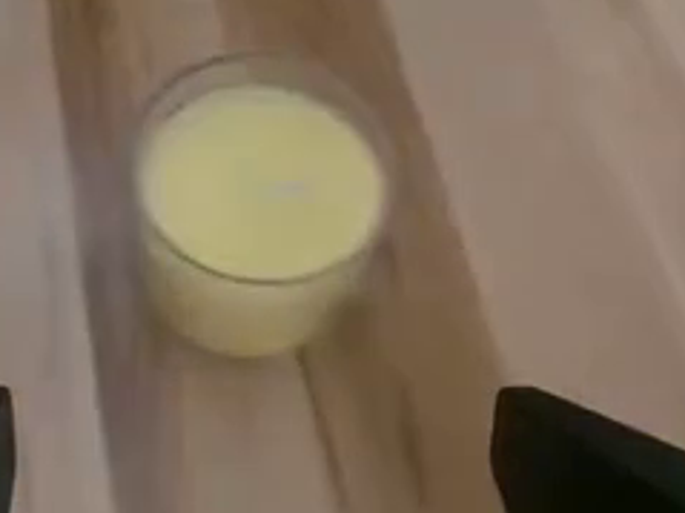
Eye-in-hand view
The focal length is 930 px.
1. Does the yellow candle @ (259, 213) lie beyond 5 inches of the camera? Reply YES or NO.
YES
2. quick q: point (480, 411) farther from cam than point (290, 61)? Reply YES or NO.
NO
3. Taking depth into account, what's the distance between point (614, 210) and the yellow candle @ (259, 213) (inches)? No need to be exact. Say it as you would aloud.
four inches
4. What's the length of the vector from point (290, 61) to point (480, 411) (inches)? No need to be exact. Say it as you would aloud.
four inches
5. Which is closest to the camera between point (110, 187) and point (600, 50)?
point (110, 187)
